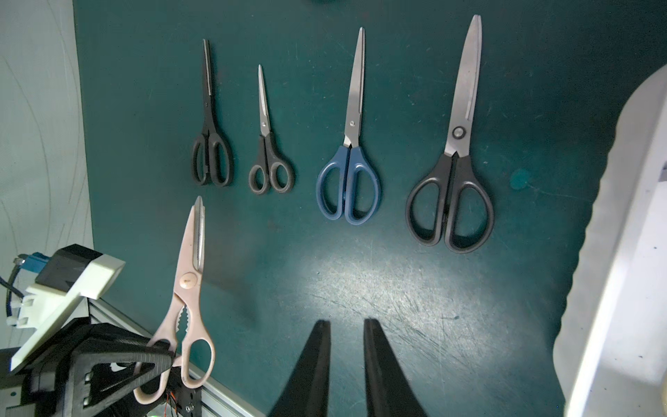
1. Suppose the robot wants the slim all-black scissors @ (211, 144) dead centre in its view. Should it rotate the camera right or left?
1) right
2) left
2) left
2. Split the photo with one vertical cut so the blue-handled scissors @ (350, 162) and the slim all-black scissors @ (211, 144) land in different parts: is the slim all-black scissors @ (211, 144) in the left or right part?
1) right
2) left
2) left
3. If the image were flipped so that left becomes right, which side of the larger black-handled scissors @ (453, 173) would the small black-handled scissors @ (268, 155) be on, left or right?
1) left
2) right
2) right
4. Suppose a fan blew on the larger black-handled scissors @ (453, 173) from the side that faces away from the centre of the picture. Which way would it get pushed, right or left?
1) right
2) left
2) left
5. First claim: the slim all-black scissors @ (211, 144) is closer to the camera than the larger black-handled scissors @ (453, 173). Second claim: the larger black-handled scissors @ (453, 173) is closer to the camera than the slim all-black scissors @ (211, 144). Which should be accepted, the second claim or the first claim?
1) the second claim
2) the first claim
1) the second claim
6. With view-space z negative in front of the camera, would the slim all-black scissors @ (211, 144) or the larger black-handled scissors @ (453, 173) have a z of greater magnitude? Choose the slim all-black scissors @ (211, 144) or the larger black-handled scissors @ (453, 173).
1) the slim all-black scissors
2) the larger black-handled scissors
1) the slim all-black scissors
